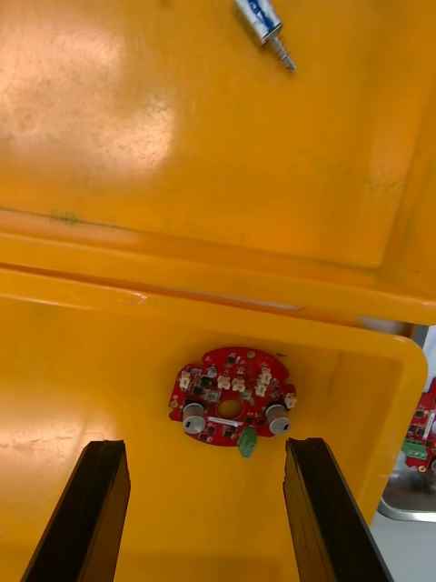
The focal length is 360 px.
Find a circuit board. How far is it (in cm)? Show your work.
Position in the image: (232, 391)
Edges: (171, 396), (295, 396)
Apparent size = 295 - 171 = 124 px
Actual size ~ 9.2 cm
Depth = focal length * actual size / apparent size = 360 * 9.2 / 124 = 26.7 cm
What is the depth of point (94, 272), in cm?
18.0
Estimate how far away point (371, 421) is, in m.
0.23
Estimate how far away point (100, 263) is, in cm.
17.9
